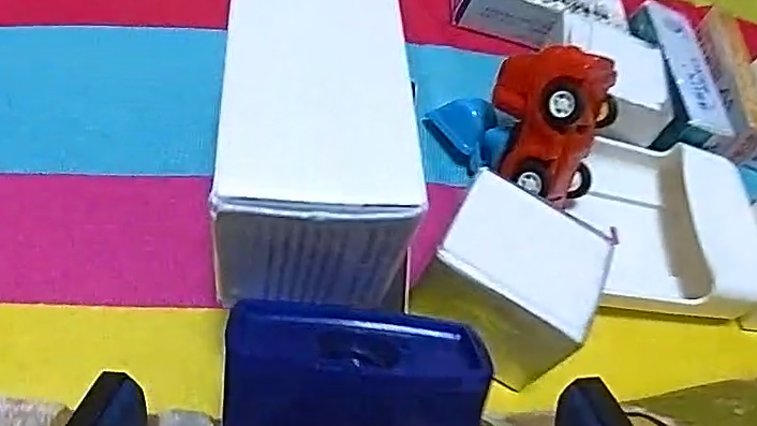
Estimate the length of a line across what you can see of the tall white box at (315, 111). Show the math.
Real span ≈ 3.5 cm
Endpoints: (220, 108), (415, 115)
Apparent span = √((415 − 220)² + (115 − 108)²) = 195 px
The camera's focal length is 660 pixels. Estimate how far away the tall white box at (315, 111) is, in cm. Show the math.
Depth = focal length × real span / apparent span = 660 × 3.5 / 195 = 11.8 cm
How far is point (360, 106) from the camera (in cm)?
11.7
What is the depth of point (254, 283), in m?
0.126
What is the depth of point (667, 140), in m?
0.227
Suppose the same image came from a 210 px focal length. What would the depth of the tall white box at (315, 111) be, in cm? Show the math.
Depth = focal length × real span / apparent span = 210 × 3.5 / 195 = 3.8 cm
